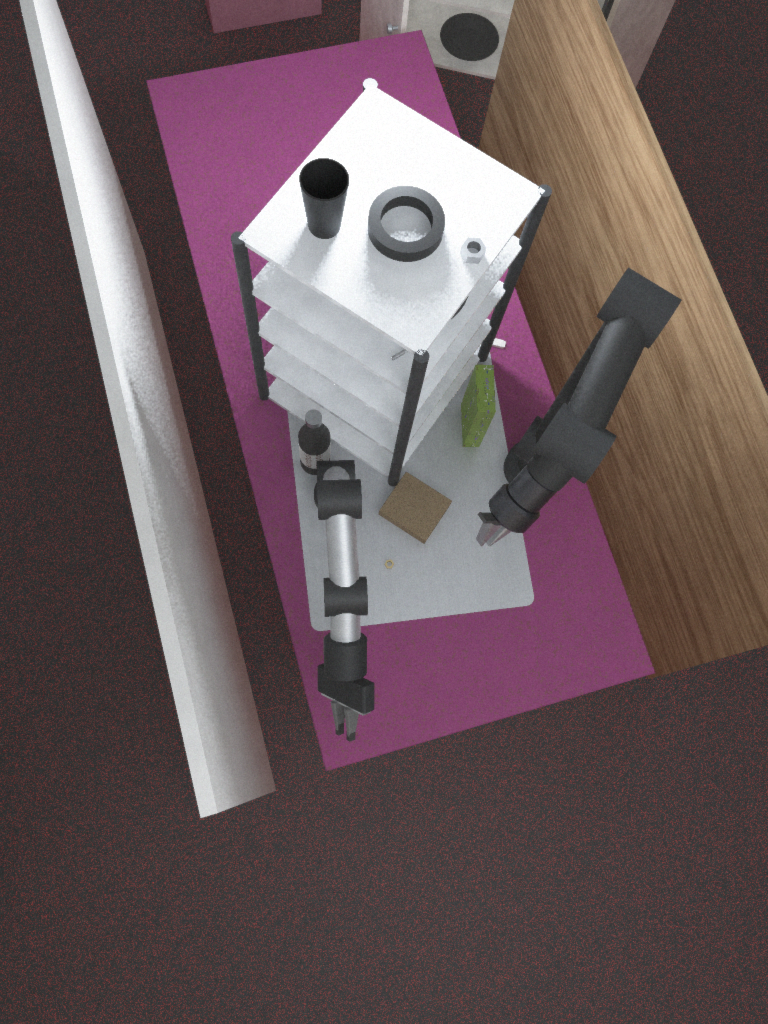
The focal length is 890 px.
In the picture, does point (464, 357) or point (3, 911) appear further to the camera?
point (3, 911)

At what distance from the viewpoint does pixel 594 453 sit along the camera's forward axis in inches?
50.03

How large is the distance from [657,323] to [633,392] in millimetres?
771

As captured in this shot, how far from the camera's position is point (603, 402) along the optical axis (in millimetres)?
1285

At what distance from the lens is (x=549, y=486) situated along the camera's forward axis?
1.32 metres

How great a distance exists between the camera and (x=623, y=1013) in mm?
2149

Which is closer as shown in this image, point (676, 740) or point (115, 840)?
point (115, 840)

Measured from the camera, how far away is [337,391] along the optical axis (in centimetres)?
167.3

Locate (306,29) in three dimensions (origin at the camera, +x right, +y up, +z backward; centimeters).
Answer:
(-25.3, 157.6, -290.7)

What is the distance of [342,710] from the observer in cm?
150.9

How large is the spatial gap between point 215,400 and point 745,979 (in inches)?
79.98

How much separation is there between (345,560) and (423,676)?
0.38 m

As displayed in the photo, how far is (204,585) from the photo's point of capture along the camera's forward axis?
1.68 meters

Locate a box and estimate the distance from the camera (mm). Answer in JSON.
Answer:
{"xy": [415, 507], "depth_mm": 1744}

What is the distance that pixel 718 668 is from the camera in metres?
2.40

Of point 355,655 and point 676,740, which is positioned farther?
point 676,740

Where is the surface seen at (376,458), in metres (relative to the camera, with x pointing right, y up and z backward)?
(-0.015, 0.107, -1.787)

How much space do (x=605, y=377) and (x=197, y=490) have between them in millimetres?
1227
